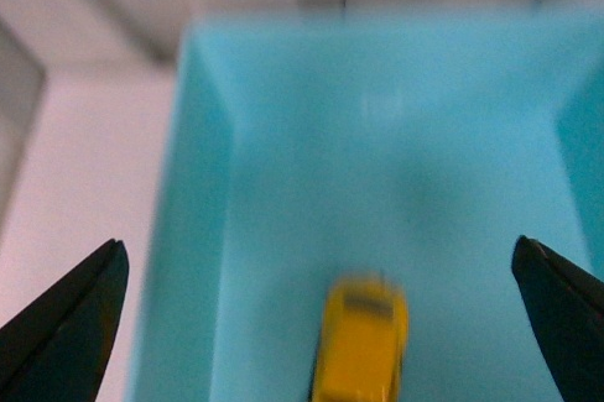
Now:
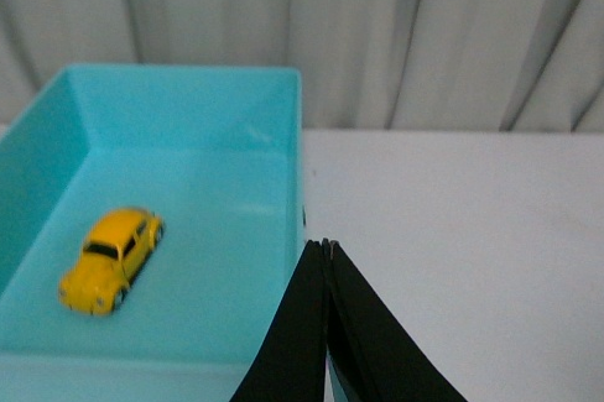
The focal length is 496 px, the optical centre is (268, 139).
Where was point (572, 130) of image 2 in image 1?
out of view
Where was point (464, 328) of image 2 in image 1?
out of view
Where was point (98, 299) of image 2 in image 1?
out of view
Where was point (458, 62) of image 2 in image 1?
out of view
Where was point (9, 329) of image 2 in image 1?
out of view
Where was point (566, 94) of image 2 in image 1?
out of view
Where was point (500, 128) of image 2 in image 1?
out of view
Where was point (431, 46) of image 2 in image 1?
out of view
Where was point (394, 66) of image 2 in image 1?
out of view
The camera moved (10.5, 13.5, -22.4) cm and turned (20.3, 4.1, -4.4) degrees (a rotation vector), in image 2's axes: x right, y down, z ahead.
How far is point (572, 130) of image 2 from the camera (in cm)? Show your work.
In image 1: out of view, so can't triangulate
Depth by eye ≈ 58.7 cm
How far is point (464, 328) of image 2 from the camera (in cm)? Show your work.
In image 1: out of view, so can't triangulate
Depth by eye ≈ 39.7 cm
